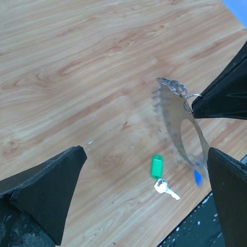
required lateral move for the keys at pixel (160, 182): right
end effector to the small blue tag at pixel (198, 177) axial (inches): 4.6
approach-axis distance from the gripper tips to the keys at pixel (160, 182) (inches): 3.8
the small blue tag at pixel (198, 177) lateral offset from jaws (inches; use signs: + is left): -4.2
